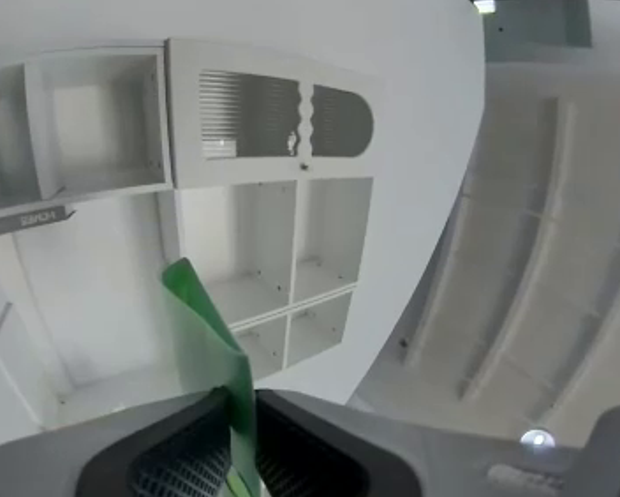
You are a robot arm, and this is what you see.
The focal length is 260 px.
The camera sees the spot at [175, 80] at a depth of 41.9 centimetres.
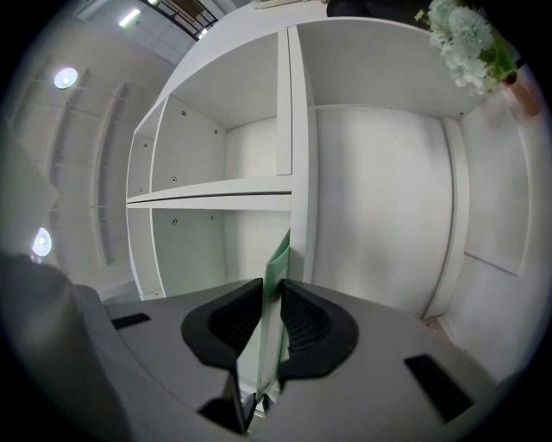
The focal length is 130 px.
The camera sees the spot at [229, 230] at a depth of 45.2 centimetres.
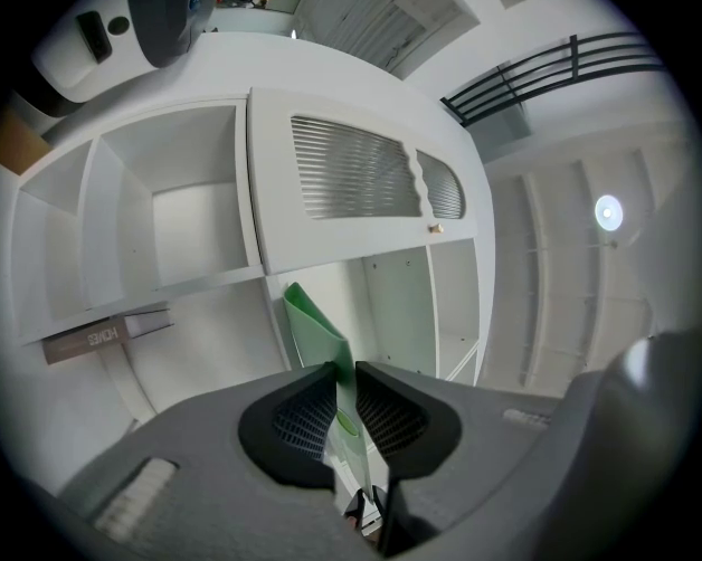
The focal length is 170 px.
The camera sees the spot at [402, 339] at a depth of 48.0 centimetres.
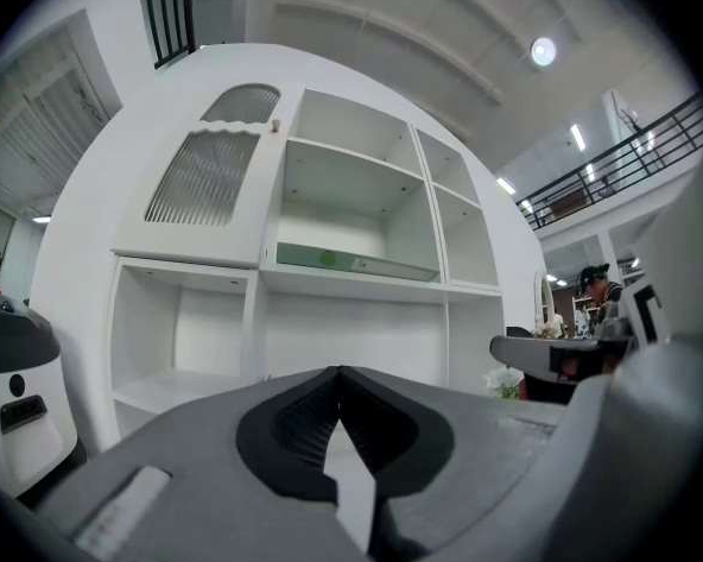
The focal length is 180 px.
The camera sees the spot at [217, 219] at a depth of 25.4 centimetres.
